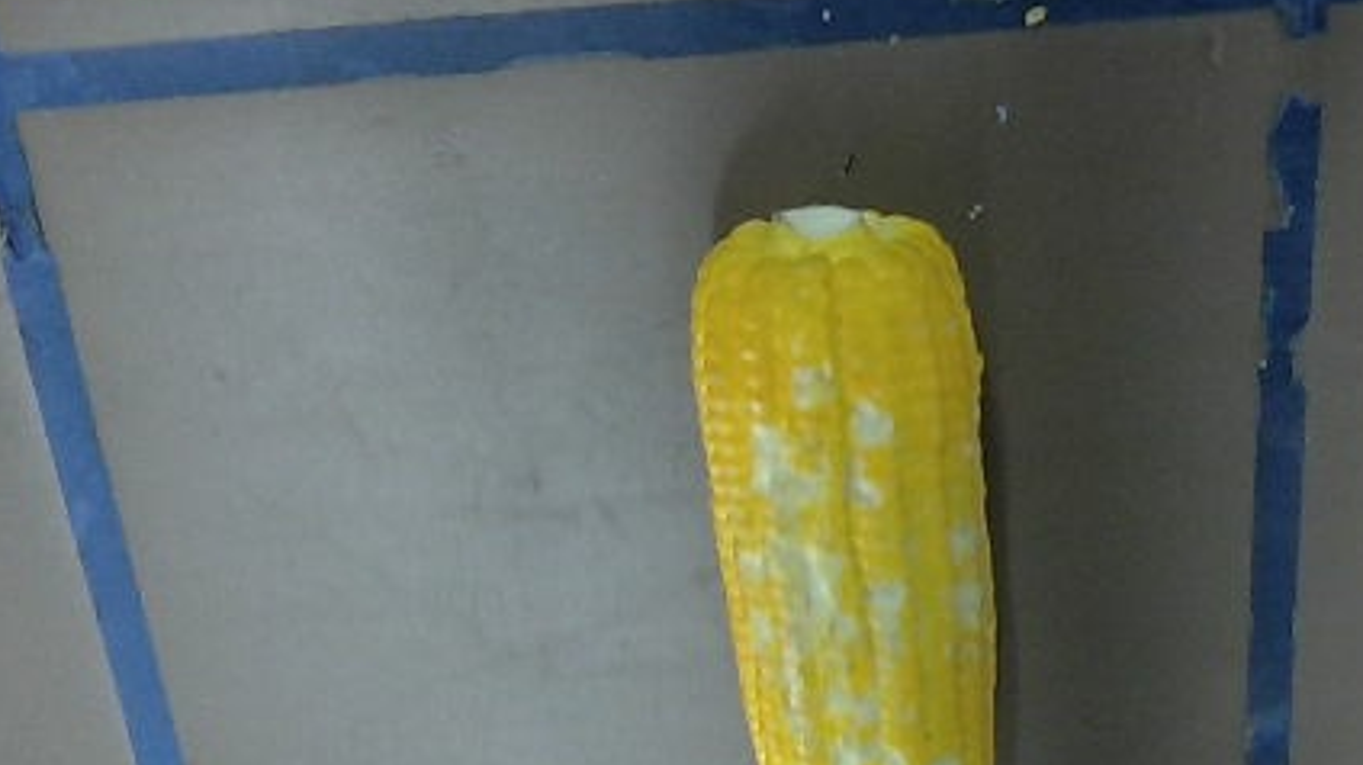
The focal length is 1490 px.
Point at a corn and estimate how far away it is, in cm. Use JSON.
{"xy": [837, 368], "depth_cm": 26.6}
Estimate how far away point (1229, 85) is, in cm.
30.1
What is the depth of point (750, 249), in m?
0.277
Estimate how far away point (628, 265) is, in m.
0.313
